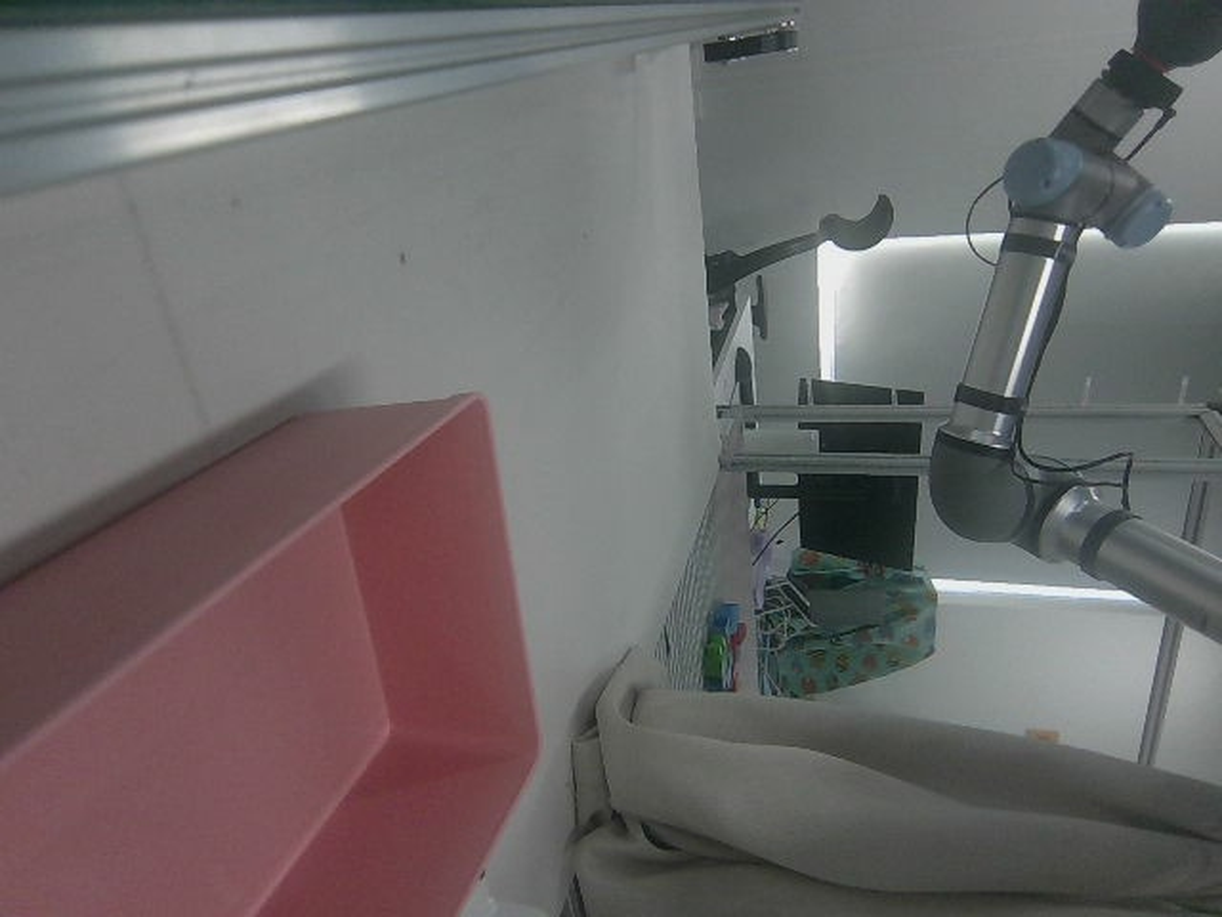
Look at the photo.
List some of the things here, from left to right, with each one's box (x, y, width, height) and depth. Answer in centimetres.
1. pink plastic box: [0, 397, 538, 520], 47.2 cm
2. beige cloth: [575, 650, 647, 267], 83.9 cm

